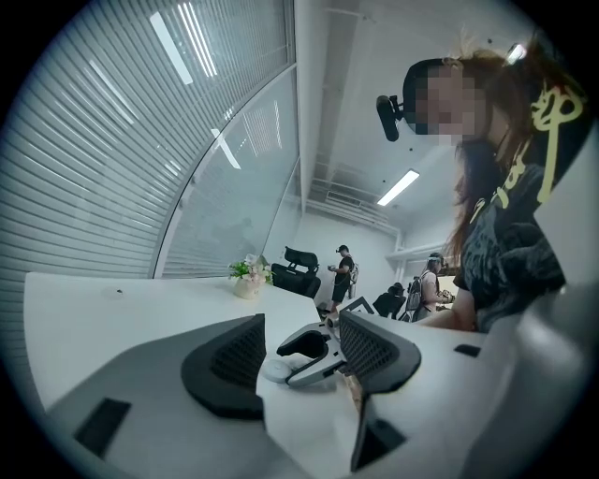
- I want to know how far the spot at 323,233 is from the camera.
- approximately 3.62 meters
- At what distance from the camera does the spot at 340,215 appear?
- approximately 3.55 meters
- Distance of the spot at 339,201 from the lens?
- approximately 3.40 meters
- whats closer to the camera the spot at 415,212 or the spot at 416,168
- the spot at 416,168
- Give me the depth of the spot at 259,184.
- approximately 0.95 meters
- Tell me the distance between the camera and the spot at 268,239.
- approximately 1.48 meters
